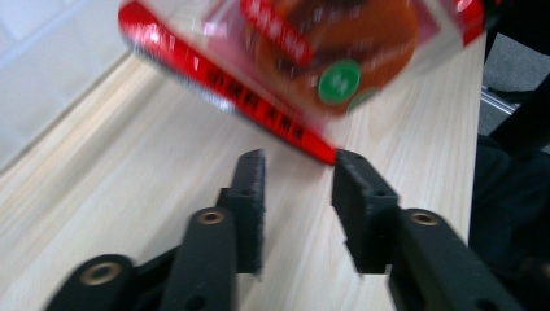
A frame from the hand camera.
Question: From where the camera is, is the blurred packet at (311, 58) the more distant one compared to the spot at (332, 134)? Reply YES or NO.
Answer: NO

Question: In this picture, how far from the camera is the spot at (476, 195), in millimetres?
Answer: 253

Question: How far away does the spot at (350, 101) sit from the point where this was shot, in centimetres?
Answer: 11.5

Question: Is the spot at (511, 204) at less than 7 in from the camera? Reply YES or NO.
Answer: NO

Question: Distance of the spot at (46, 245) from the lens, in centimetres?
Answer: 12.1

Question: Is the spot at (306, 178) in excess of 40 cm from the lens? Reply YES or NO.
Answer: NO

